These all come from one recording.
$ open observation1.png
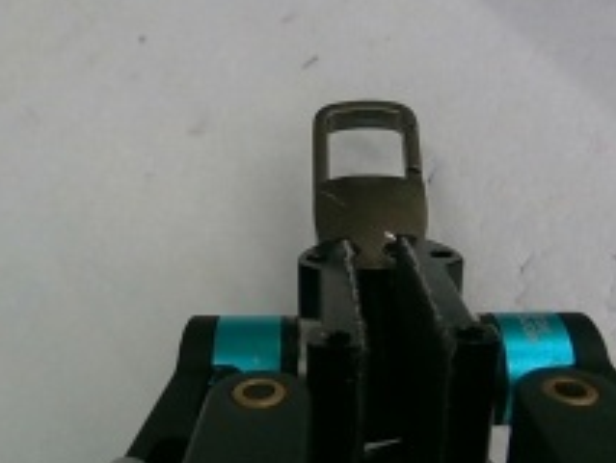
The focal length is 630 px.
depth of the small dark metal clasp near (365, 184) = 112 mm
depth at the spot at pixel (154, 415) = 77 mm
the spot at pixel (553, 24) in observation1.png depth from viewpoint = 158 mm
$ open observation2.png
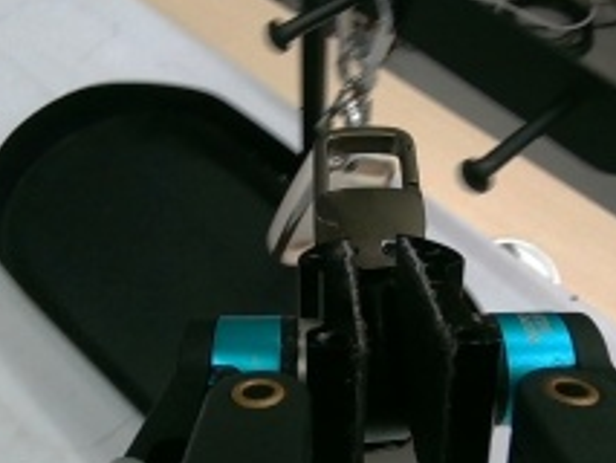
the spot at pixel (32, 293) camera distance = 319 mm
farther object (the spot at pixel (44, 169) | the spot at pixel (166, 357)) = The spot at pixel (44, 169)
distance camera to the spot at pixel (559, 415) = 65 mm
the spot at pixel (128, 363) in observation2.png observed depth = 308 mm
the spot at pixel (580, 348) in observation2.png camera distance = 81 mm
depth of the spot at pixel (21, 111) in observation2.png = 396 mm
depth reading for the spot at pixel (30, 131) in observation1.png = 155 mm
